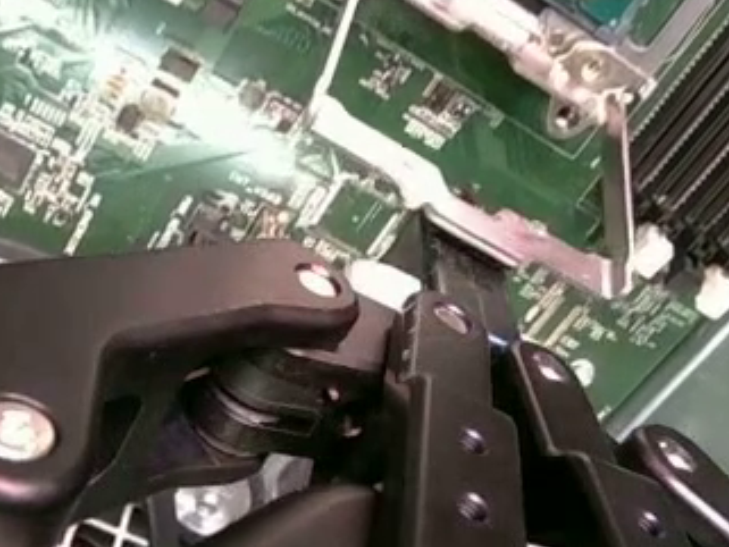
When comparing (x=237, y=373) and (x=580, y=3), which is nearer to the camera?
(x=237, y=373)

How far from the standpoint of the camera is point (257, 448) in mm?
113

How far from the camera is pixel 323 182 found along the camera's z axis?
20.5 centimetres

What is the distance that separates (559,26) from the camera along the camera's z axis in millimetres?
183

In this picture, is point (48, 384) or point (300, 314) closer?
point (48, 384)

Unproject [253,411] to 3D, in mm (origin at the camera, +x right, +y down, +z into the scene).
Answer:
(-14, 17, 112)

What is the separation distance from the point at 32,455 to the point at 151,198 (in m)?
0.142

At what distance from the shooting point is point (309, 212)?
20.9 centimetres

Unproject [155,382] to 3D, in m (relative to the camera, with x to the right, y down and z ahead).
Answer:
(-0.023, 0.012, 0.098)

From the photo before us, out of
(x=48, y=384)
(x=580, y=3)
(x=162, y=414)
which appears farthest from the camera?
(x=580, y=3)

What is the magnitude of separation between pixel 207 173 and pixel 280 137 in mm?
19

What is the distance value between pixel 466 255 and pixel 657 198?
0.217 ft

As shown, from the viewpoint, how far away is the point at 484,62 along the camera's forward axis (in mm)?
192

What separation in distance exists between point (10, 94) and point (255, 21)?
0.055 meters

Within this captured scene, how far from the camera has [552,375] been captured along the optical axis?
0.427 ft

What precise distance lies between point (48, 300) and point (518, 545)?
2.01 inches

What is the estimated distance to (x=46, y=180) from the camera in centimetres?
20.4

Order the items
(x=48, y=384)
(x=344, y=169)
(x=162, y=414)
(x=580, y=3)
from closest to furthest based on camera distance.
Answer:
(x=48, y=384) → (x=162, y=414) → (x=580, y=3) → (x=344, y=169)

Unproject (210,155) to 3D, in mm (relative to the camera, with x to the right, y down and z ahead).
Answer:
(-34, -26, 202)

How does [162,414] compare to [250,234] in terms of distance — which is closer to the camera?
[162,414]

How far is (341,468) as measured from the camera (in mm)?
118

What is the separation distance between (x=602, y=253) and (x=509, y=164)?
32mm

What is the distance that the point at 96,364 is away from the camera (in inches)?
3.28
